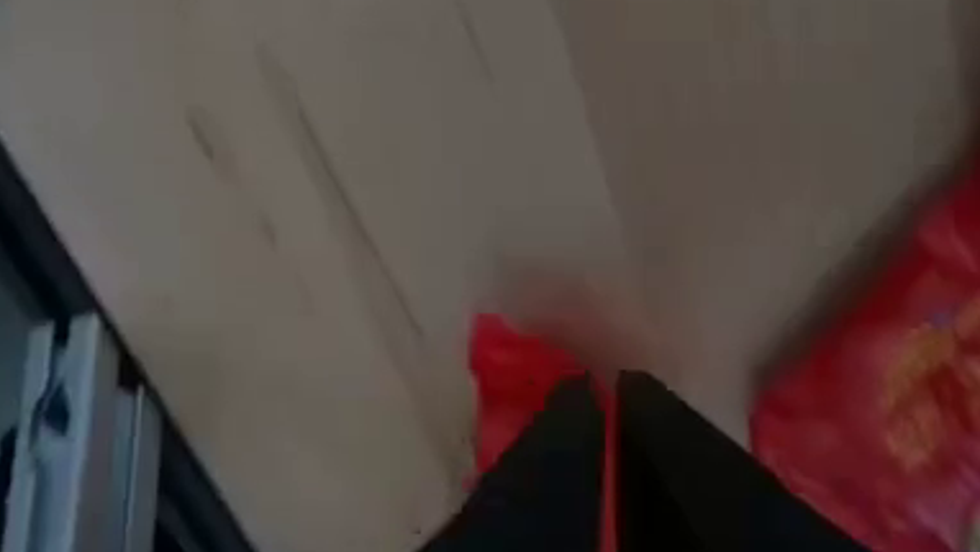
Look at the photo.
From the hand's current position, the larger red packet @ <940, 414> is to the right.
